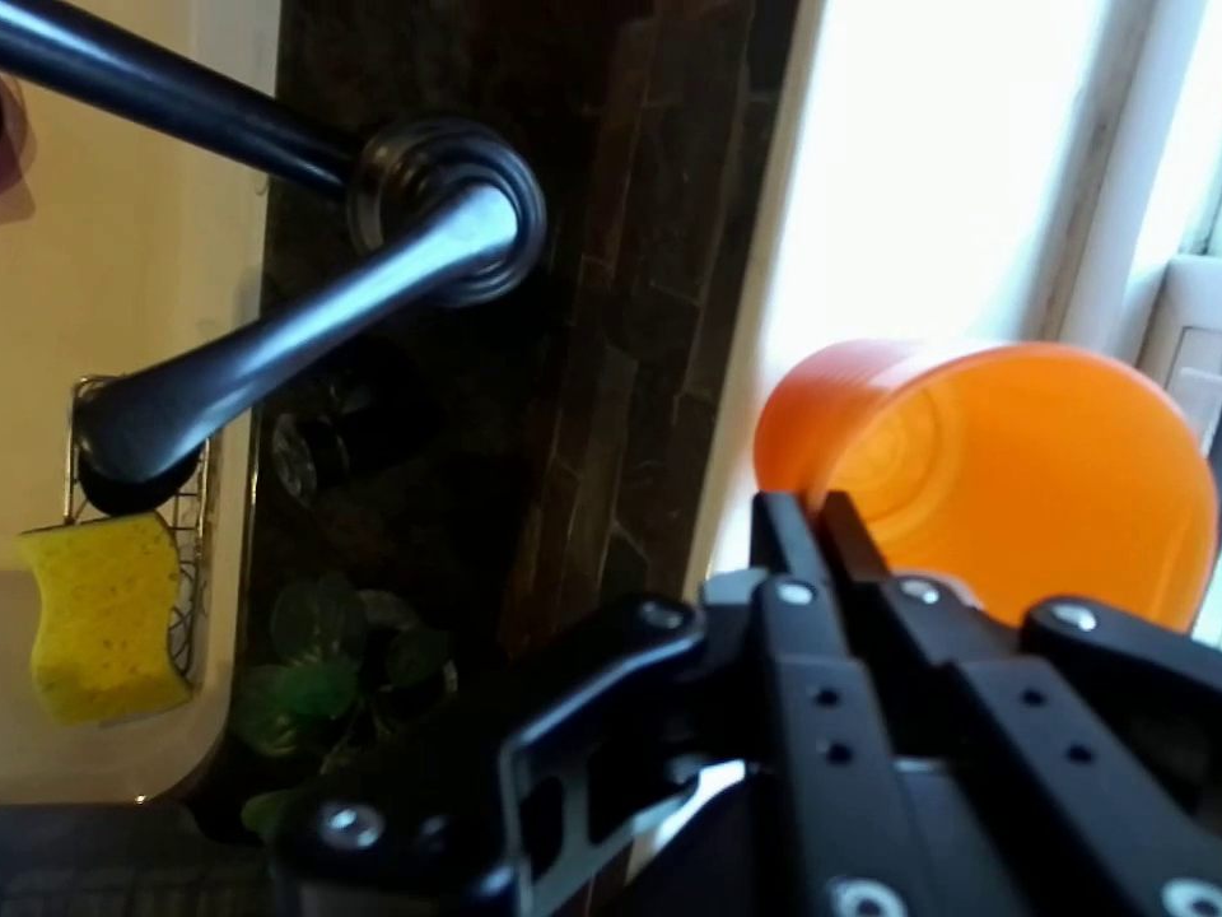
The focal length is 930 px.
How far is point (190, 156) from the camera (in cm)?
60.6
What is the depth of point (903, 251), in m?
0.249
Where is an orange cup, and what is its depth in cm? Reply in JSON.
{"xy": [1010, 454], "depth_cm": 20.5}
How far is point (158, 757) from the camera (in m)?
0.535
